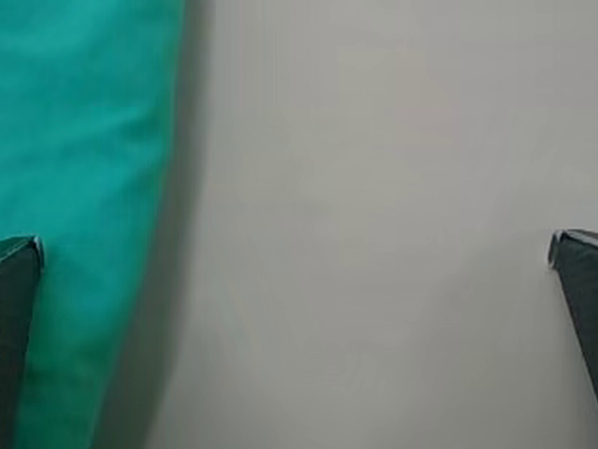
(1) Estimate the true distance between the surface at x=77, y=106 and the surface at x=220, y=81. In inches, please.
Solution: Just about 1.0 in.
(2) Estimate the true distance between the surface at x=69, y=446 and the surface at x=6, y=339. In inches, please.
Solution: Just about 0.8 in.
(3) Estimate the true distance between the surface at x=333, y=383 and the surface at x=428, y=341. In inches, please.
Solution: Just about 0.6 in.
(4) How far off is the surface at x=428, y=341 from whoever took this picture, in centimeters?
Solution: Roughly 10.7 cm.
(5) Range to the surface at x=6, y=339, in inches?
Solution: It's roughly 3.3 in from the lens.
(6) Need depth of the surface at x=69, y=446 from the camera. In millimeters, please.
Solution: The depth is 94 mm.
